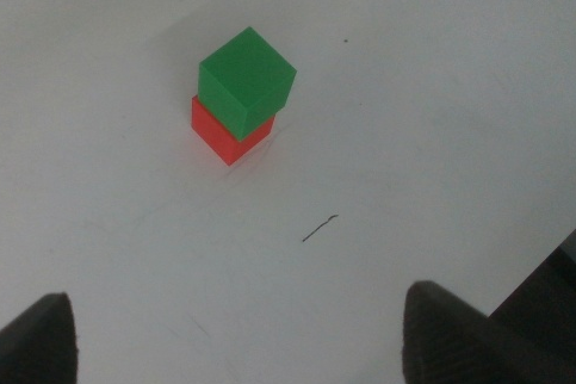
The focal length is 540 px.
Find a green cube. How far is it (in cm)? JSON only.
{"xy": [245, 72], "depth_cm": 35.7}
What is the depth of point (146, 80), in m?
0.485
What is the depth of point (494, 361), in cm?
8.3
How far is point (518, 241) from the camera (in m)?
0.444
